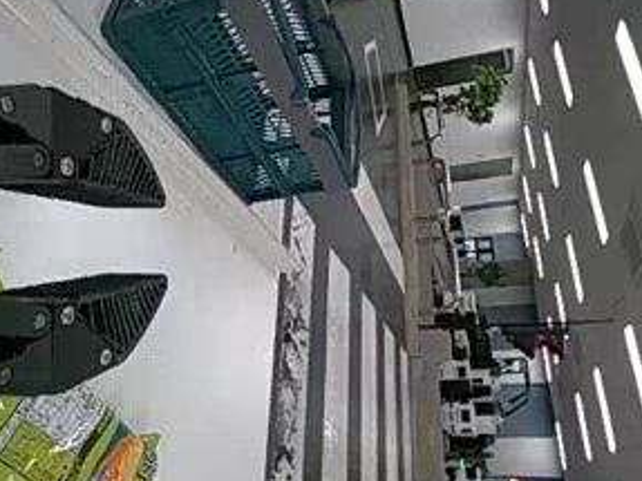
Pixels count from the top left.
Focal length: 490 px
**Depth check: is the point at 137,464 in front of the point at 316,148 from the camera's point of view?**
yes

**Depth check: is the point at 209,336 in front of the point at 385,48 from the camera's point of view?**
yes

**Depth check: is the point at 206,137 in front of the point at 401,3 from the camera's point of view?**
yes

